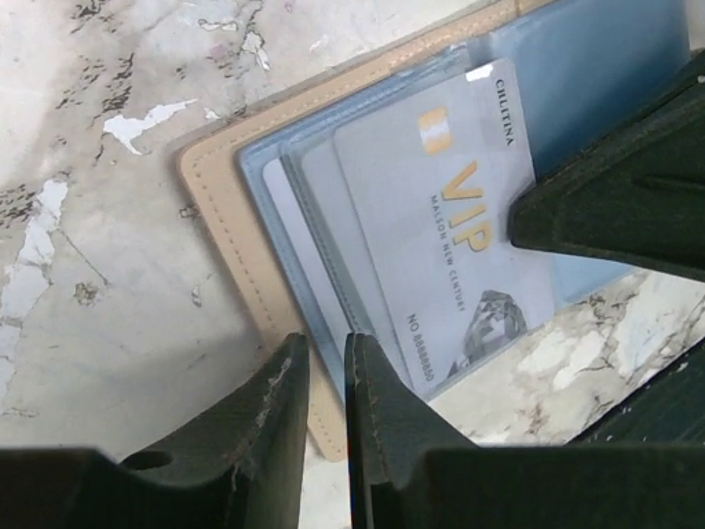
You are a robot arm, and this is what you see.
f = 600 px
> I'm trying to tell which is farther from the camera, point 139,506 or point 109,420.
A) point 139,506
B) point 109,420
B
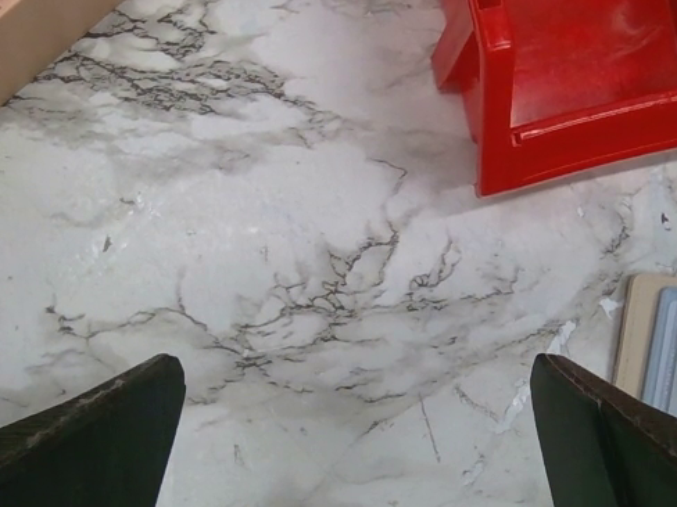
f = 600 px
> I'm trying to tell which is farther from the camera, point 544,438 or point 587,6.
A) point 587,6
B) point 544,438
A
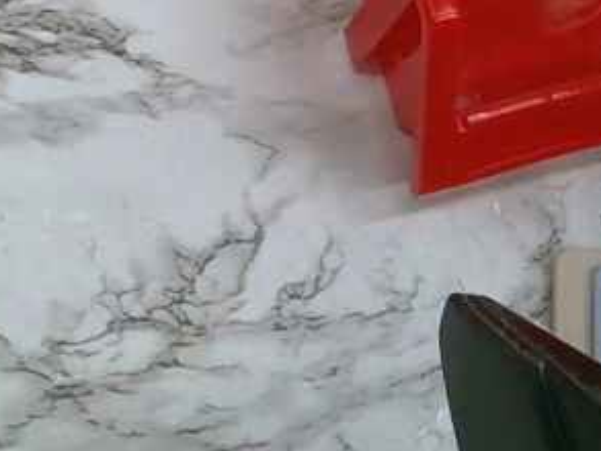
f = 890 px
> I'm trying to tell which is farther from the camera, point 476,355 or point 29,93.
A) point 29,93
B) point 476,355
A
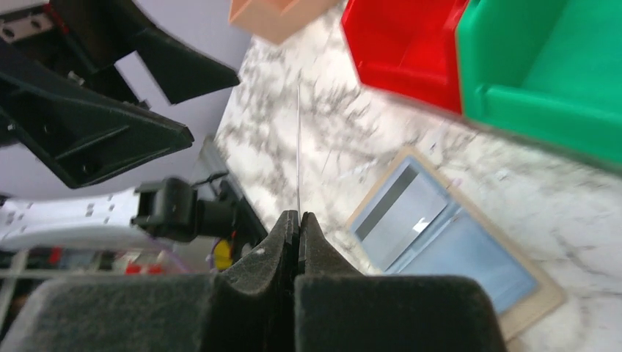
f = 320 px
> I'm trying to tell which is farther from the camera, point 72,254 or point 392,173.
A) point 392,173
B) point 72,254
B
